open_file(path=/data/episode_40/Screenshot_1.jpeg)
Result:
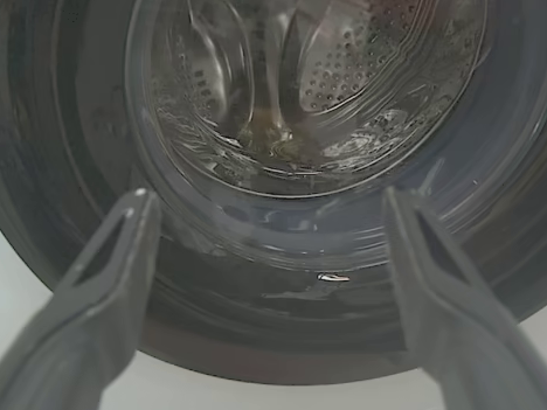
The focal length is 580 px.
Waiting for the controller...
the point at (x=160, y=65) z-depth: 39 cm
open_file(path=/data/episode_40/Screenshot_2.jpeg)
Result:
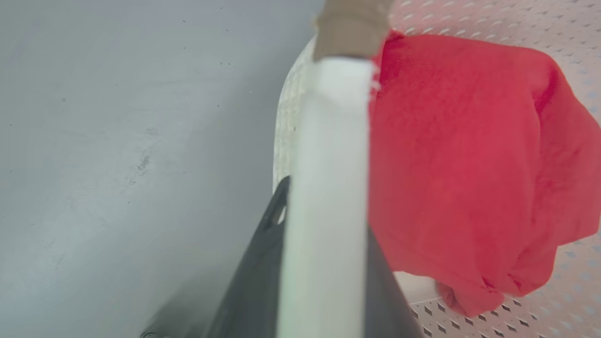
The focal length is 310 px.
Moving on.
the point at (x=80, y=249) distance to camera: 37 cm
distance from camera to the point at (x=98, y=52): 35 cm
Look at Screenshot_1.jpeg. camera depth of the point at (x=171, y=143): 43 cm
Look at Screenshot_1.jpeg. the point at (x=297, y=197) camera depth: 49 cm
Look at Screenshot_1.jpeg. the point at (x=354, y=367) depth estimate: 49 cm
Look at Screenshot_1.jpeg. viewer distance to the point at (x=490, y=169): 45 cm
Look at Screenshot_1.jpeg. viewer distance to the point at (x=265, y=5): 41 cm
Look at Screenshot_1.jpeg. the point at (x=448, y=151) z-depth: 48 cm
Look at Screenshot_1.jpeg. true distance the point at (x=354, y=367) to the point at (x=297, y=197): 15 cm
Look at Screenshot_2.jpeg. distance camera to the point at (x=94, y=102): 36 cm
